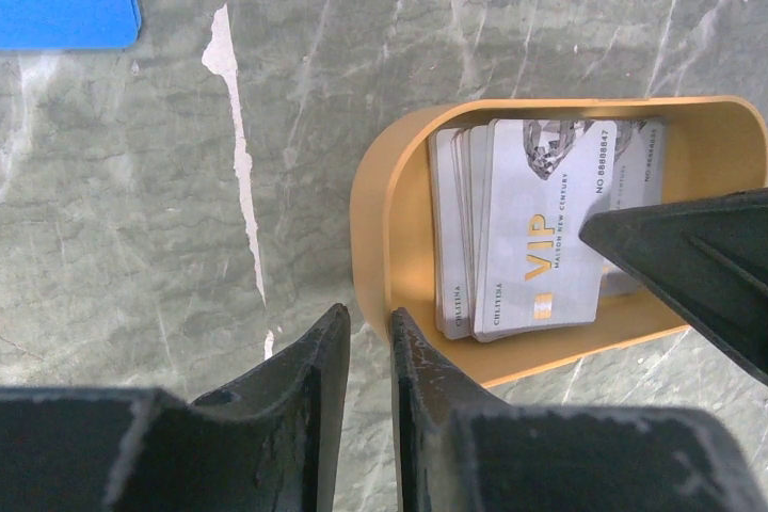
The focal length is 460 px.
- Would a 10 cm forward shift leave the gripper's fingertips short of the white VIP credit card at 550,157? (Y/N)
= N
- The white VIP credit card: which way does the orange tray at 717,139 have to move to get there, right or left?
= left
